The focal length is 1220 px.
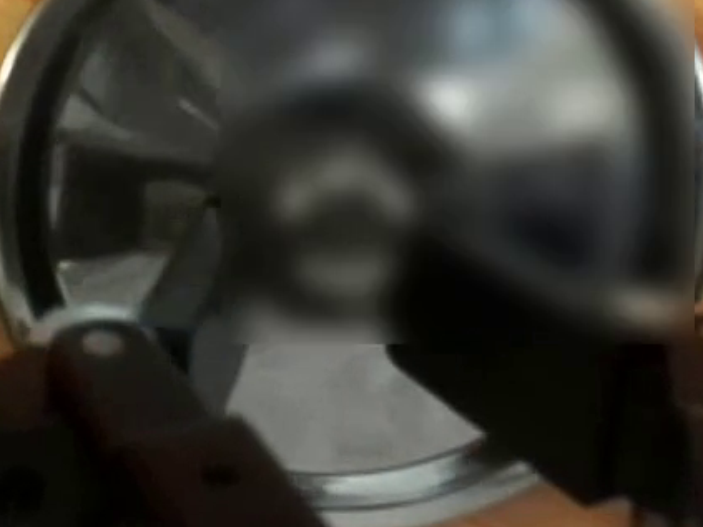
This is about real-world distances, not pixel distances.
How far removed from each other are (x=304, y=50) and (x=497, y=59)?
24 millimetres

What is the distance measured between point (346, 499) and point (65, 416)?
1.19 inches

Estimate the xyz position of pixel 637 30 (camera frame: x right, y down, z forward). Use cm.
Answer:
(3.5, -2.9, 15.7)

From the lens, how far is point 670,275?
0.168m

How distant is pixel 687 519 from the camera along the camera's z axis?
0.096m

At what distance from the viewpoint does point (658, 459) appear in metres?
0.107

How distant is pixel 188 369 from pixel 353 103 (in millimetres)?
45

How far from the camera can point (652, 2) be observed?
158 millimetres

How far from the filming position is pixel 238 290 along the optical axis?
0.508 ft

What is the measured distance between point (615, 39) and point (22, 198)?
78mm

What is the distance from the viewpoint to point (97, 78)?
153mm

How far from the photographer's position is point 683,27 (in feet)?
0.529

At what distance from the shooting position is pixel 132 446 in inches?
4.12

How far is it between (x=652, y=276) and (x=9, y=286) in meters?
0.084

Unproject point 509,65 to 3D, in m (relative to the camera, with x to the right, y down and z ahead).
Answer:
(0.019, -0.025, 0.156)

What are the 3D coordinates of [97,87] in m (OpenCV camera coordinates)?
(-0.033, -0.023, 0.153)

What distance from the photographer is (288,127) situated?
0.155m

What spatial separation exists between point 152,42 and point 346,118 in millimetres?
27
